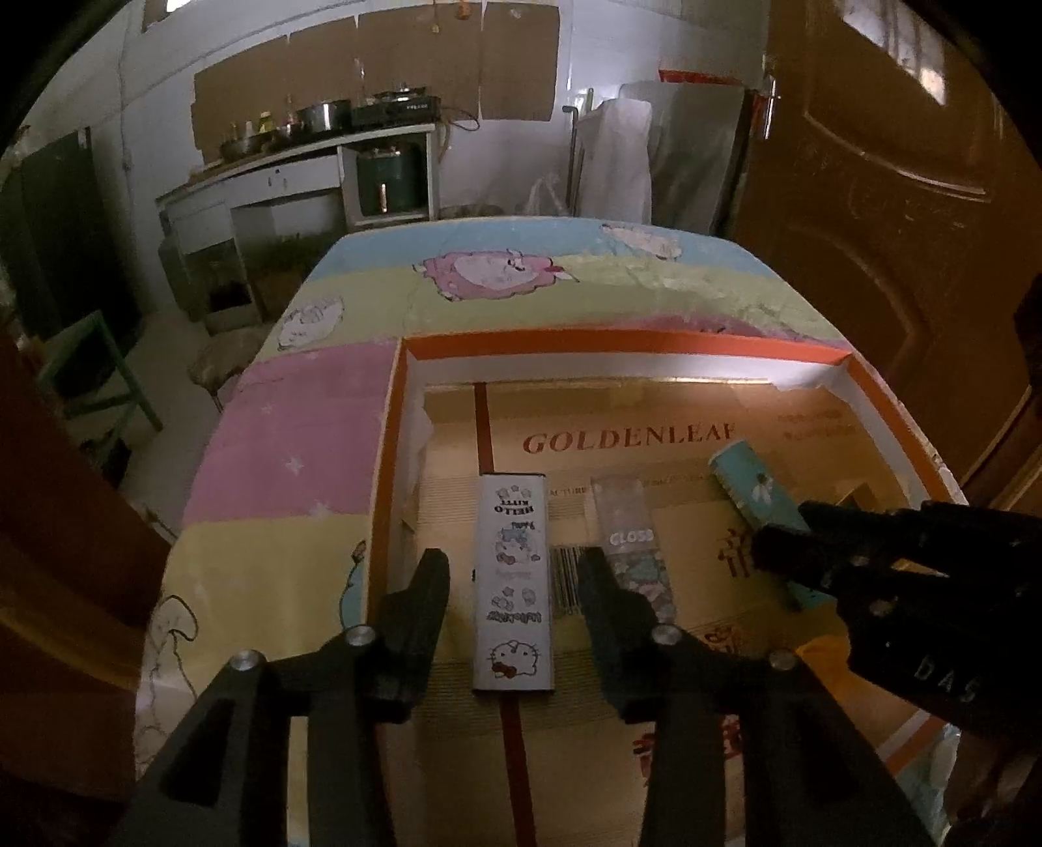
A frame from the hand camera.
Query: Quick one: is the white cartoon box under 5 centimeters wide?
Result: Yep.
